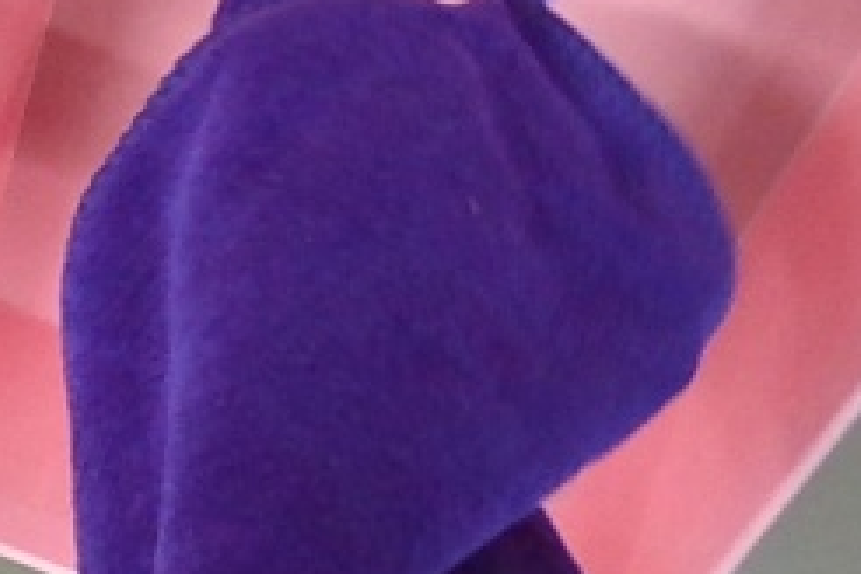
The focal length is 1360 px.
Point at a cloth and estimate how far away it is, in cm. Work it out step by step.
Location: (393, 257)
Edges: (74, 447), (654, 410)
Size in the image = sqrt((654 - 74)^2 + (447 - 410)^2) = 581 px
Actual size ≈ 8.2 cm
Depth = focal length * actual size / size in the image = 1360 * 8.2 / 581 = 19.2 cm
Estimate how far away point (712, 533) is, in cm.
37.8
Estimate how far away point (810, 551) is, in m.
0.48
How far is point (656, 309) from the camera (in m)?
0.20
